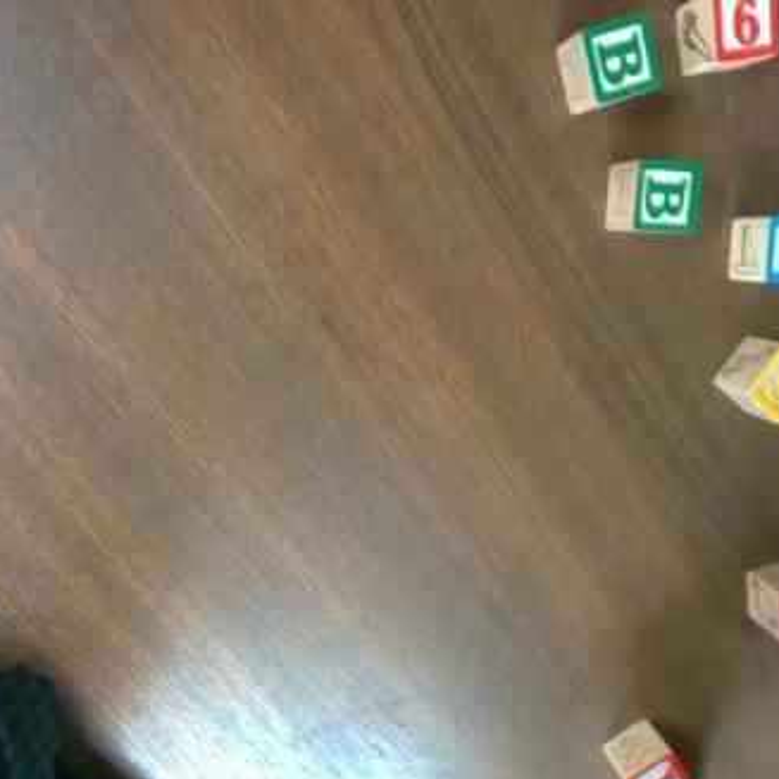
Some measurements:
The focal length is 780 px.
(1) Say whether I should move up or down, in my camera's view, to point at the cube at (608, 58).
Solution: Up
(2) How far is the block at (765, 379) from the end of the gripper fingers?
Solution: 32.2 centimetres
(3) Exercise: find the lateral displacement from the fingertips to the cube at (608, 58).
Solution: Right 7.1 centimetres
(4) Say the depth of the cube at (608, 58).
Solution: 31.9 centimetres
